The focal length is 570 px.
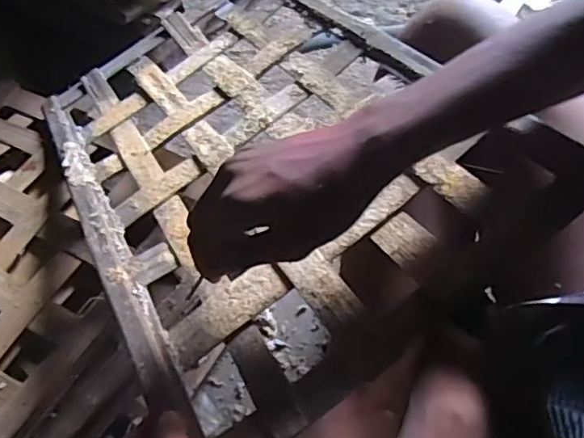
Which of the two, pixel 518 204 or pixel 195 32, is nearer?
pixel 518 204

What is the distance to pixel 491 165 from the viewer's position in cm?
38.5

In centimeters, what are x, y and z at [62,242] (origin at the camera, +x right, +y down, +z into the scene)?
(-22.8, 2.2, 57.2)

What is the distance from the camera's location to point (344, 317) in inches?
14.27

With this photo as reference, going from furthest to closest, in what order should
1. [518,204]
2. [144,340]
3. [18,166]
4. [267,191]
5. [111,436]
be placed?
1. [18,166]
2. [111,436]
3. [144,340]
4. [518,204]
5. [267,191]

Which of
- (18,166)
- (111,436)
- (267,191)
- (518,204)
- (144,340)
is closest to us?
(267,191)

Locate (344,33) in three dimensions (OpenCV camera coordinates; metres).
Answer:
(0.050, -0.178, 0.535)

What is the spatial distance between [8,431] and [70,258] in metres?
0.158

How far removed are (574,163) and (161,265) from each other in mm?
311

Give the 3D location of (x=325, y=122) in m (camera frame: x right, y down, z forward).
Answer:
(0.029, -0.083, 0.481)

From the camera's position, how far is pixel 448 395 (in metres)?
0.427

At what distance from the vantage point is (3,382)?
1.615 feet

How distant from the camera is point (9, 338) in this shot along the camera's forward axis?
20.20 inches

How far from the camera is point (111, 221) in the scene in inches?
20.02

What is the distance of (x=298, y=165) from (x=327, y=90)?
18.8cm

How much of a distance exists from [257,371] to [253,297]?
0.191 ft

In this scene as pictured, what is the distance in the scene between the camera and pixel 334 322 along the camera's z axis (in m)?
0.362

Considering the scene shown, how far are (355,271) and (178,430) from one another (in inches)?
5.74

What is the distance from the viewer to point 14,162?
633 millimetres

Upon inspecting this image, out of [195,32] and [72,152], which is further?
[195,32]

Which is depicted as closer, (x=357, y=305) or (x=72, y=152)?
(x=357, y=305)

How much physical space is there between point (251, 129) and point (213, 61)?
14.4 cm

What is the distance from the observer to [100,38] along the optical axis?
810 mm
